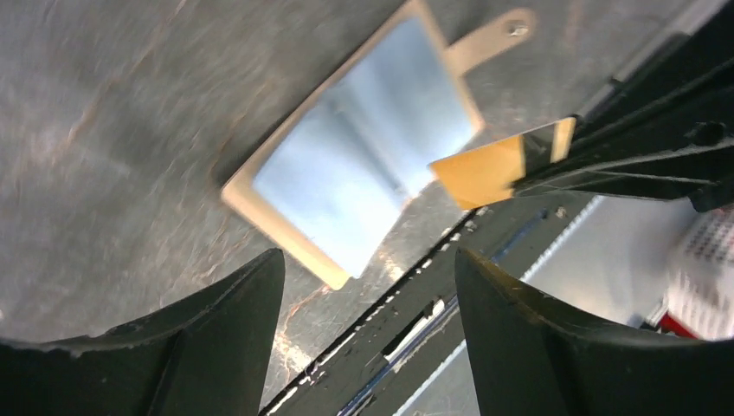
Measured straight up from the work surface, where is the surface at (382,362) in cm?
0.0 centimetres.
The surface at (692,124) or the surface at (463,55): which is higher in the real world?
The surface at (692,124).
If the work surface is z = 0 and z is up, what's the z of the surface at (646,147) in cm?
13.5 centimetres.
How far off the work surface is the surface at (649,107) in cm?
13.1 centimetres.
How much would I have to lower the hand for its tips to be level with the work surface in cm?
8.7 centimetres.
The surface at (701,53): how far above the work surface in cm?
14.1 centimetres.
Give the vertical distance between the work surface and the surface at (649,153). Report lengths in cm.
13.7 centimetres.
